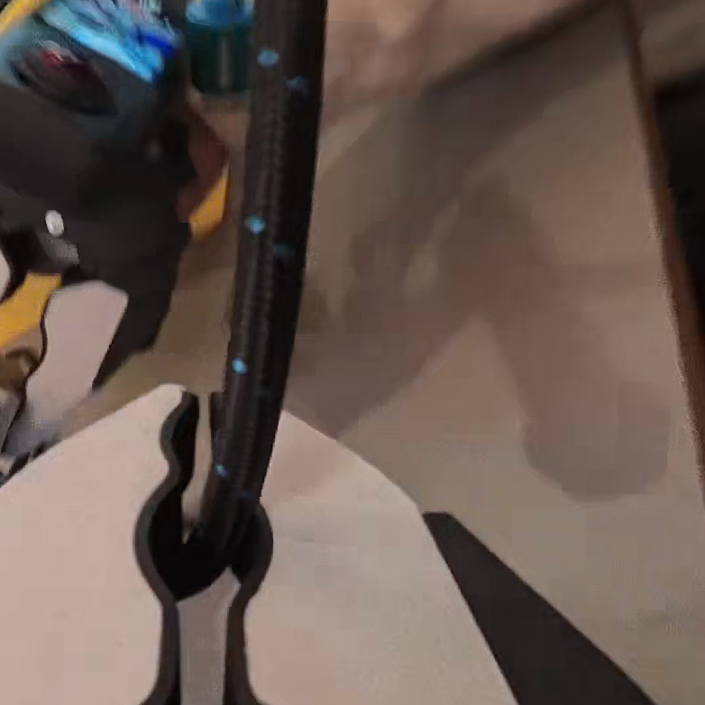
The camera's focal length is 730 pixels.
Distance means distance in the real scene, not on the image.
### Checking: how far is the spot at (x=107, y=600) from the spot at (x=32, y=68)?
13.4 centimetres

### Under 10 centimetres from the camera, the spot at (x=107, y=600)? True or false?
True

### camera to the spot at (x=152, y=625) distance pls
7.2 centimetres

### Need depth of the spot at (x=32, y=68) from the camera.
16.2 centimetres

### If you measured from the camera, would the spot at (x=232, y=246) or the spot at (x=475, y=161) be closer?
The spot at (x=475, y=161)

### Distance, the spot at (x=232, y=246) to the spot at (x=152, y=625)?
35.4 centimetres

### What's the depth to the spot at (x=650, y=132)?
29.1 centimetres

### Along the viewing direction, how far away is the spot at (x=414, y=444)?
28.0 centimetres

